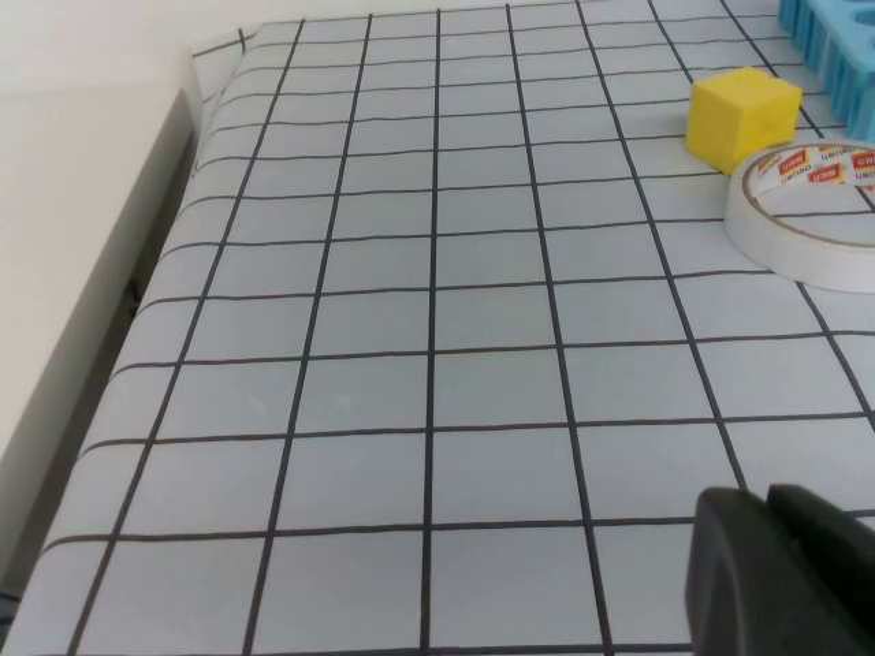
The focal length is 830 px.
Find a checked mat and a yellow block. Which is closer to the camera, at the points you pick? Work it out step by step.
Checked mat: pixel (409, 383), depth ≈ 31.0 cm
Yellow block: pixel (741, 118), depth ≈ 38.6 cm
Comparison: 31.0 < 38.6
Closer: checked mat
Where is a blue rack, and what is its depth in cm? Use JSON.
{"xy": [838, 48], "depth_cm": 43.4}
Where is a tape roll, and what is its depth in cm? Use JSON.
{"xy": [785, 241], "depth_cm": 33.8}
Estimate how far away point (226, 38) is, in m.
0.62
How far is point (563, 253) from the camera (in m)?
0.37
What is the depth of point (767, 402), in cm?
29.0
